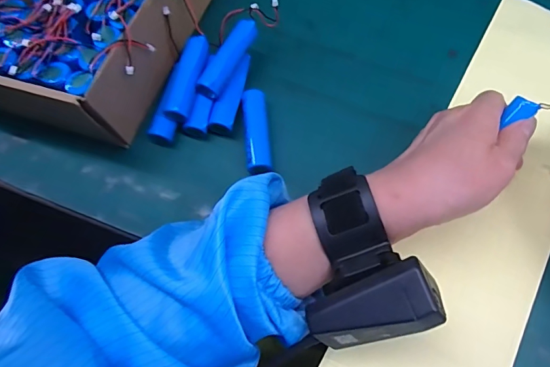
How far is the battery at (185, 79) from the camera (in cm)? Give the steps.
Edges: (200, 34), (172, 119)
True size: about 6.9 cm
Size in pixels = sqrt((200 - 172)^2 + (119 - 34)^2) = 89 px
Focal length: about 410 px
Depth = focal length * true size / size in pixels = 410 * 6.9 / 89 = 31.8 cm
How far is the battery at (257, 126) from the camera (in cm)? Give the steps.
Edges: (251, 89), (260, 173)
True size: about 6.6 cm
Size in pixels = sqrt((260 - 251)^2 + (173 - 89)^2) = 84 px
Depth = focal length * true size / size in pixels = 410 * 6.6 / 84 = 32.2 cm
